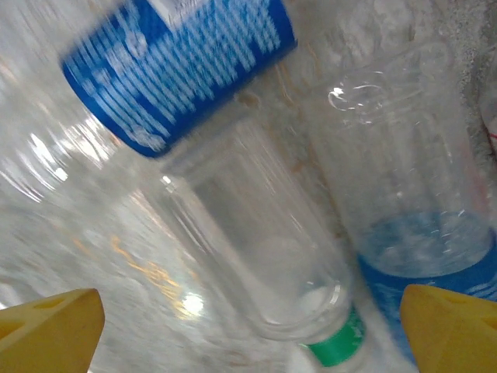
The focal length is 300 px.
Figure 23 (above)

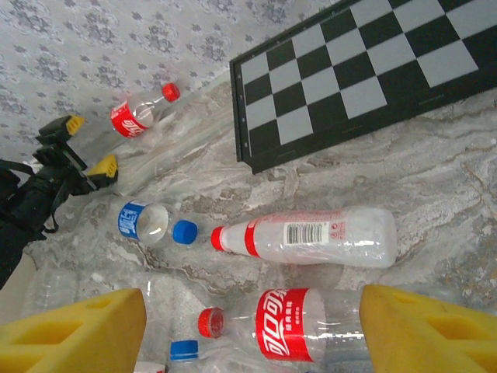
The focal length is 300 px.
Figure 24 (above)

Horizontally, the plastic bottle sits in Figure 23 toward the right.
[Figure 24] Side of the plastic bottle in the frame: right.
